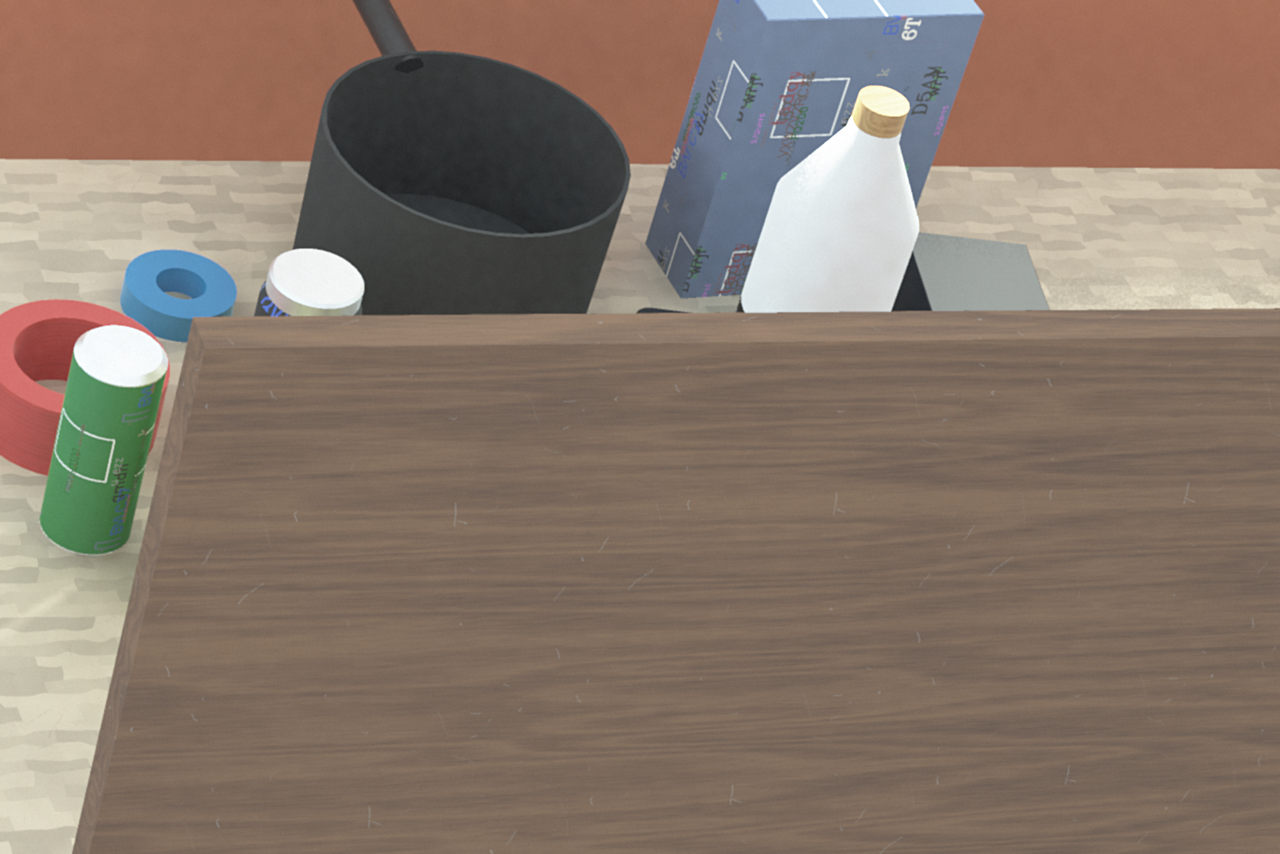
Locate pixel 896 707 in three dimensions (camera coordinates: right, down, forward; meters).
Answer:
(0.119, 0.130, 1.888)

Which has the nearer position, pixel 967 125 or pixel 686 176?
pixel 686 176

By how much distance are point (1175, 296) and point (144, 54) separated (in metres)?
0.735

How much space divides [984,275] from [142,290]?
1.776ft

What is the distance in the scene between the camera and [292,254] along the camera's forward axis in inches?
95.91

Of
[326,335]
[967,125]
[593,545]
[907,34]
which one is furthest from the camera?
[967,125]

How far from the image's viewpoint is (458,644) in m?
1.766

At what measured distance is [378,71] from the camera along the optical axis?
263.2 centimetres

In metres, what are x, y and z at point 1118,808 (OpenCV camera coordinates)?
(0.233, 0.186, 1.991)

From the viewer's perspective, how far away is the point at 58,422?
237.8 centimetres

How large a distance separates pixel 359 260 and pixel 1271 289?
0.713 meters

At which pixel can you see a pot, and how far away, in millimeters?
[464,174], 2708 millimeters

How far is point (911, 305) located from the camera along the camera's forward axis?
8.627ft

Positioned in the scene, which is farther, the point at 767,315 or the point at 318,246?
the point at 318,246

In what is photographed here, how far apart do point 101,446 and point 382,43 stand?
457mm

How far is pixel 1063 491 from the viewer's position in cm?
182.9

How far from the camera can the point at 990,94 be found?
3.091 metres

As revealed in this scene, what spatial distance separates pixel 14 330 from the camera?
2423 mm
